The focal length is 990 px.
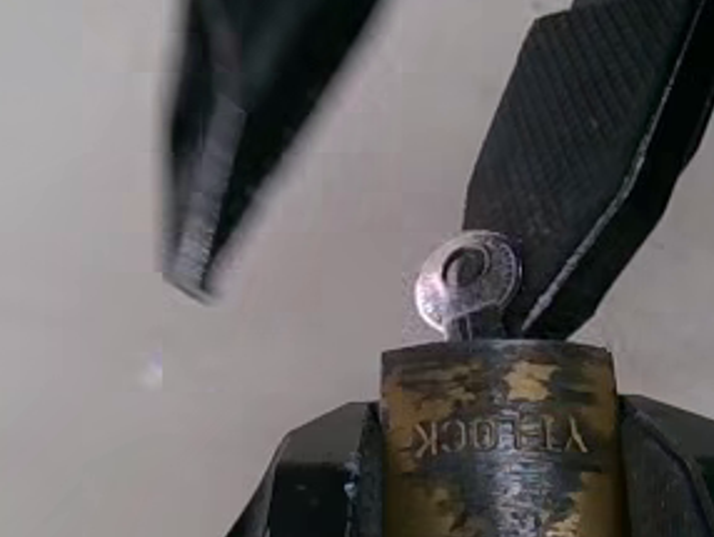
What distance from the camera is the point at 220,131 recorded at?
0.277 ft

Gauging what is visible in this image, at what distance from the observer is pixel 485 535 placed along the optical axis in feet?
0.283

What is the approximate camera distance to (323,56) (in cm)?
8.2

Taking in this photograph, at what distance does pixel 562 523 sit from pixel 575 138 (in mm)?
44

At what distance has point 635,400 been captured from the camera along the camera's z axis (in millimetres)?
95

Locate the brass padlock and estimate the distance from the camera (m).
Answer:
[503,450], 0.090 m

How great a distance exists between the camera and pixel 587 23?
0.381 feet

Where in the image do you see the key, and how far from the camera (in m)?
(465, 288), 0.108 m

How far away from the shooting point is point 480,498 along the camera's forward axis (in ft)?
0.289

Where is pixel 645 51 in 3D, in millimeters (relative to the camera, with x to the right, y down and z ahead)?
(32, -24, 110)

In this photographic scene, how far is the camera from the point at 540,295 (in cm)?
10.6

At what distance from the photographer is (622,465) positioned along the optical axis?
9.1 cm

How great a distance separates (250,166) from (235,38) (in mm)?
11

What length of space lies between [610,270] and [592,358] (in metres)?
0.015

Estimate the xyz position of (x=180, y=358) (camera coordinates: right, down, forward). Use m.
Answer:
(-0.037, 0.019, 0.211)
